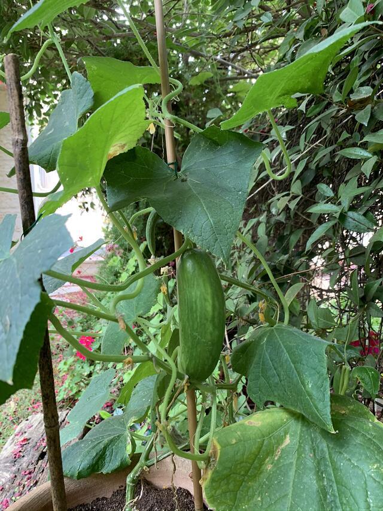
- Measure the cucumber at [200, 314] for me, longest side.
- close to 14.5 cm
- Judging by the image, how wide do you think the green vine stem at [127, 281] is?
- I'd put it at 0.8 cm.
- What's the distance from my viewpoint to the thin plant stem at [93, 353]?
- I'd estimate 51.1 cm.
- Would the cucumber at [200, 314] go between two walls 10 cm apart? Return a boolean.
- True
- Do you know how wide the thin plant stem at [93, 353] is?
- About 0.8 cm, judging by the image.
- Depth reading at the green vine stem at [127, 281]?
- It's roughly 54.9 cm from the lens.
- Please report the distance between the lens and the cucumber at [200, 314].
- 55.7 cm, roughly.
